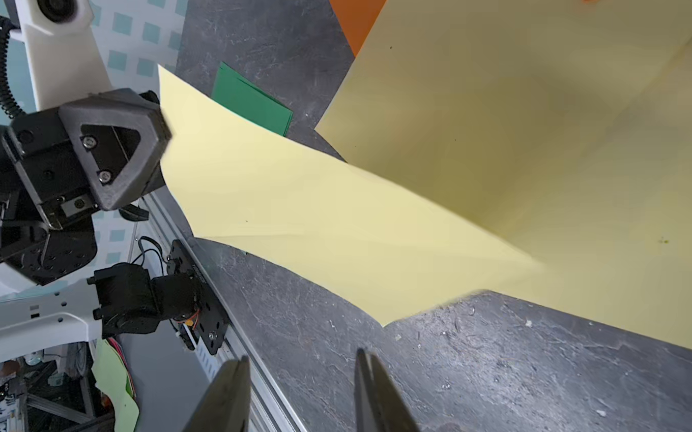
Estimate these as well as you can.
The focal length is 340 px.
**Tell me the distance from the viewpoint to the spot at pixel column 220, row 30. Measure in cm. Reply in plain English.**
Depth: 48.1 cm.

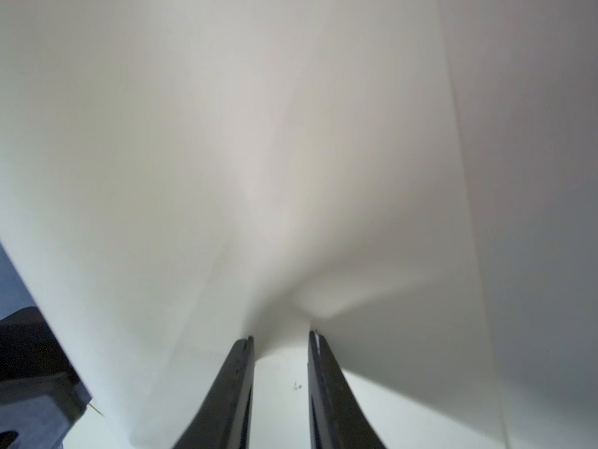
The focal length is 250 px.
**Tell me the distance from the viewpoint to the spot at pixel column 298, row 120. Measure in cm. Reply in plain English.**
Depth: 7.1 cm.

